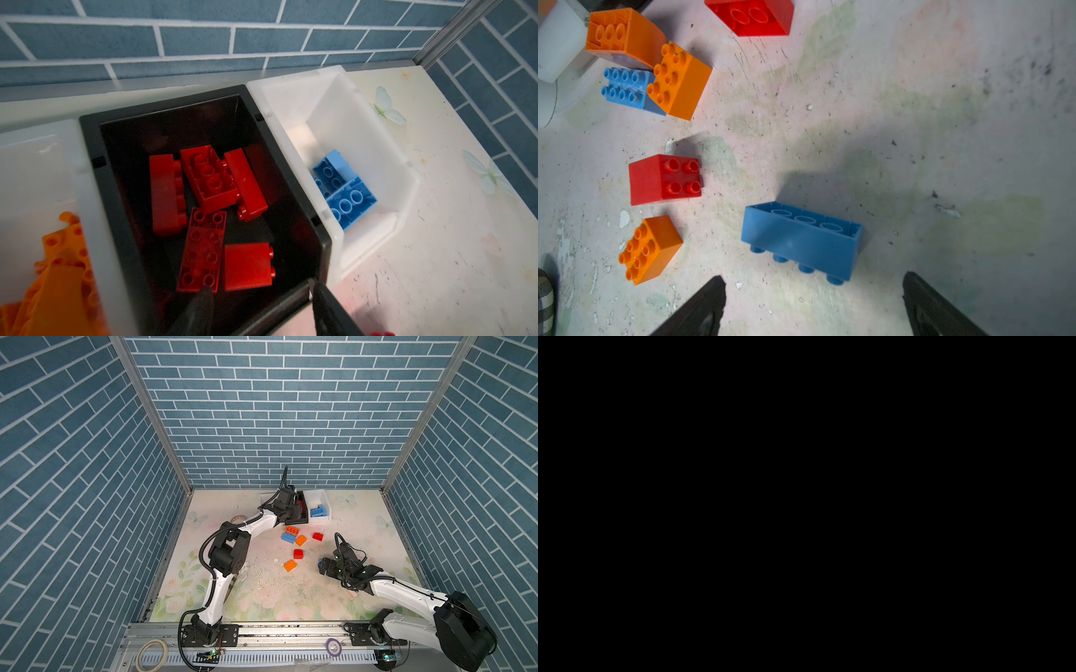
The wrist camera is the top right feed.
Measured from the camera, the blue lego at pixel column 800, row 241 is 4 inches away.
